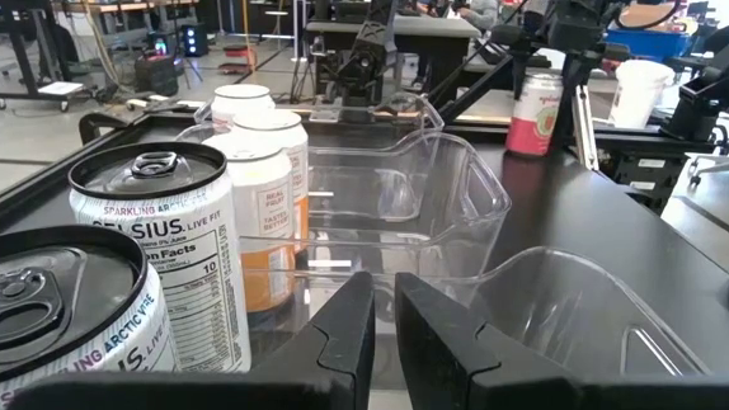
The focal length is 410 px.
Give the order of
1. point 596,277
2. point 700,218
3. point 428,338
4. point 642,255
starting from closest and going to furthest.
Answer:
point 428,338 < point 596,277 < point 642,255 < point 700,218

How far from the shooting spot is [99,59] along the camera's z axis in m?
3.492

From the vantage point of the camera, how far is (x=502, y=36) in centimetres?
60.7

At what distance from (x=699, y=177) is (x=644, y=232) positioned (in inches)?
119.26

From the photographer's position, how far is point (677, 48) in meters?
3.668

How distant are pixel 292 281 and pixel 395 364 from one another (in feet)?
0.289

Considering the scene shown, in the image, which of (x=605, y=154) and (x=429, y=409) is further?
(x=605, y=154)

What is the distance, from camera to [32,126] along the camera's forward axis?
277.8 cm

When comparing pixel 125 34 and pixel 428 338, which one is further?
pixel 125 34

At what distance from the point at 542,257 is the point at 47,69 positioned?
405.2 centimetres

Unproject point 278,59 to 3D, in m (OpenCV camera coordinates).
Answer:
(-0.862, -1.458, 4.124)

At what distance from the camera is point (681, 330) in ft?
1.025

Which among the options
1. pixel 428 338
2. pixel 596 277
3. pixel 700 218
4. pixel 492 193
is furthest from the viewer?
pixel 700 218

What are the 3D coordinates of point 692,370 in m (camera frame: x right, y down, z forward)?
(0.120, 0.060, 0.150)

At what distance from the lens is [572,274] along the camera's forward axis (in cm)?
20.9

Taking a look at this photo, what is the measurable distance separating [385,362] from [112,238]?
0.656ft

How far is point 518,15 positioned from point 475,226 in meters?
0.464

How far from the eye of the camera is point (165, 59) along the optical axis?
3.425 m

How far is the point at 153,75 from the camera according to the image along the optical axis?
3.340 meters

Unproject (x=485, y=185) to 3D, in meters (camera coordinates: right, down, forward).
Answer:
(0.088, -0.014, 0.303)

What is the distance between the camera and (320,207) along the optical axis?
18.00 inches

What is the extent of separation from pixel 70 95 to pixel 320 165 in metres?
3.438

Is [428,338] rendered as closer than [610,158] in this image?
Yes
